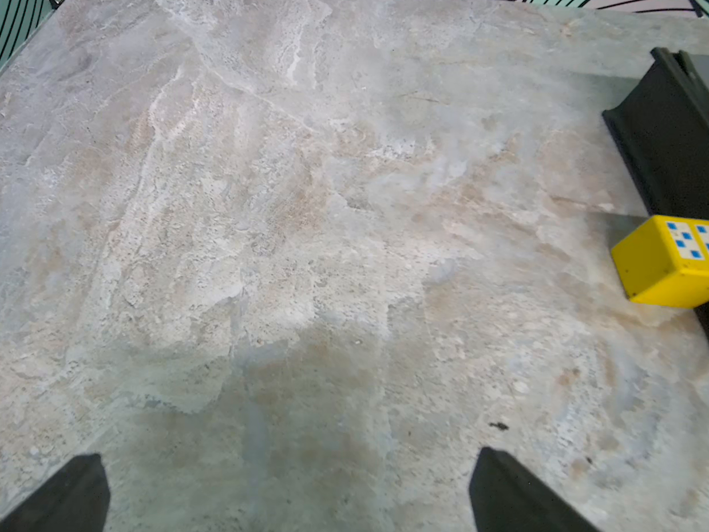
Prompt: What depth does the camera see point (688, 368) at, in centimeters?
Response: roughly 19.5 centimeters

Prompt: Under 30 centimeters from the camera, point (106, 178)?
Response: yes

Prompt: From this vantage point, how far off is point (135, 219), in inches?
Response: roughly 7.3 inches

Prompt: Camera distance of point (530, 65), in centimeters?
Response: roughly 30.6 centimeters

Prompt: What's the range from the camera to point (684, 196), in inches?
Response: roughly 9.0 inches

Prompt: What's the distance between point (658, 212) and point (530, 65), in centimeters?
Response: roughly 13.4 centimeters

